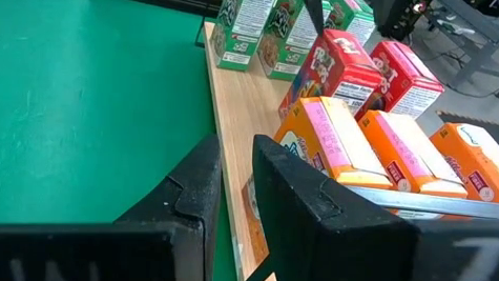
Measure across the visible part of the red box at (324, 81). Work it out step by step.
Physical size ≈ 8.0 cm
Edges: (300, 67), (364, 103)
Apparent size = √((364 − 300)² + (103 − 67)²) = 73 px
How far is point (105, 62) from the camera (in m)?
0.47
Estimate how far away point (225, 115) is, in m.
0.40
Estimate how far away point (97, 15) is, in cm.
55.3
